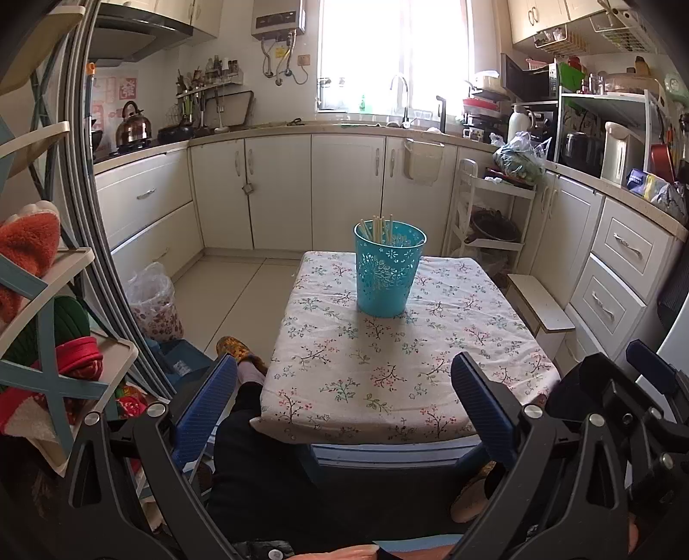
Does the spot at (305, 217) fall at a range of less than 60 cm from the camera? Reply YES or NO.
NO

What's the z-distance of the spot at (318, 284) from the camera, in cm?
60.6 cm

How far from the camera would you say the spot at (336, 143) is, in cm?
120.9 cm

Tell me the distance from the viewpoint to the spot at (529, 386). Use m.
0.340 m

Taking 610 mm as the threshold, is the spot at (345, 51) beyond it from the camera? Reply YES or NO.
YES

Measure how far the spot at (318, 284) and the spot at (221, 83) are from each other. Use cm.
176.3 cm

